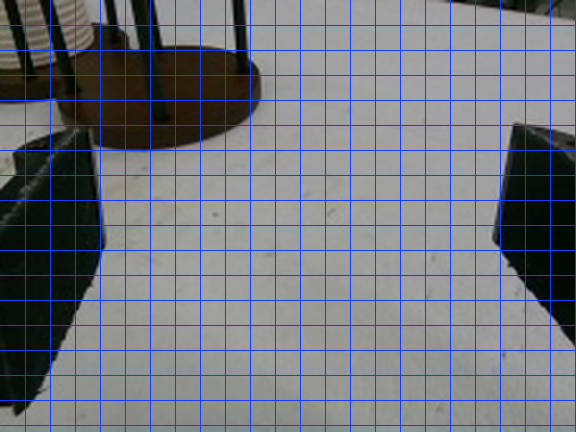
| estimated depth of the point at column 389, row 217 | 8.3 inches |
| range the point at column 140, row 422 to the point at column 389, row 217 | 4.5 inches |
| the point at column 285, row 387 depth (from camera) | 6.0 inches |
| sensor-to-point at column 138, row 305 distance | 6.9 inches |
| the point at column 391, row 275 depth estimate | 7.4 inches |
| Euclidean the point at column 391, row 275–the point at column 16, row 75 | 9.5 inches |
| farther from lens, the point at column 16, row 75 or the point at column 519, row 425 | The point at column 16, row 75 |
